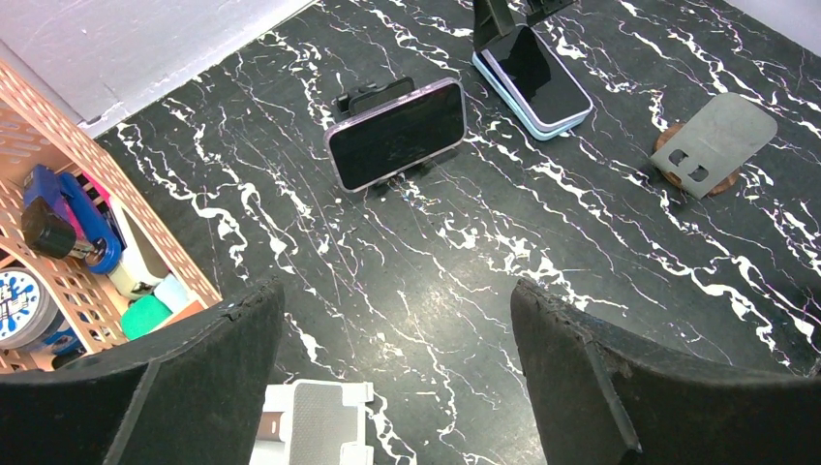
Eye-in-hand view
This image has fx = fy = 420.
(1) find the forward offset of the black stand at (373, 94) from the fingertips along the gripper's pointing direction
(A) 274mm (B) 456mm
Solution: A
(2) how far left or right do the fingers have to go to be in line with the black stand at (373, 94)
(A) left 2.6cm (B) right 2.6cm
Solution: A
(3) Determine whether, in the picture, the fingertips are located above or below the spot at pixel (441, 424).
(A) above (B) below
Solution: A
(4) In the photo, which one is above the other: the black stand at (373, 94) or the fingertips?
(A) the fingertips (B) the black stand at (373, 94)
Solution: B
